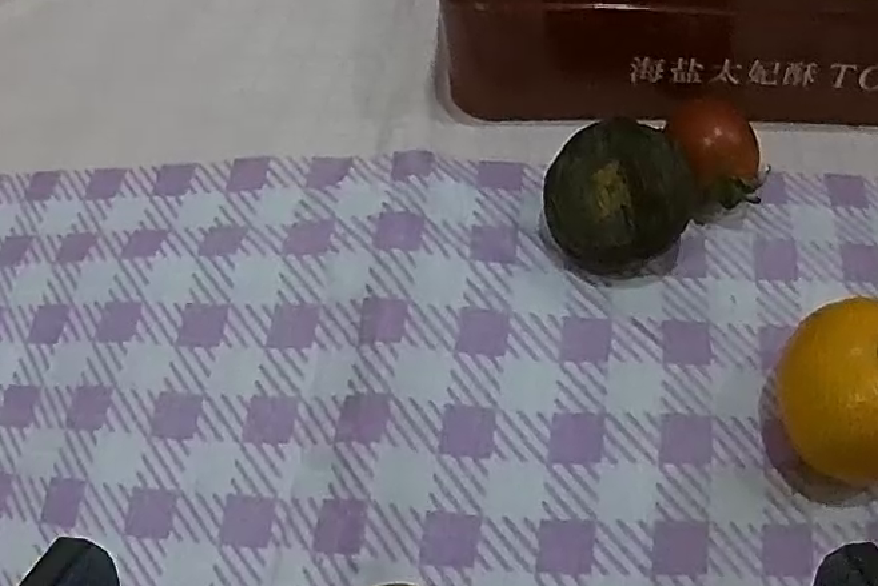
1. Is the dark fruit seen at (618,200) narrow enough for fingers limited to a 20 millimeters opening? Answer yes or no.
No.
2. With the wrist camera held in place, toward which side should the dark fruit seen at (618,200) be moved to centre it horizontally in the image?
Left.
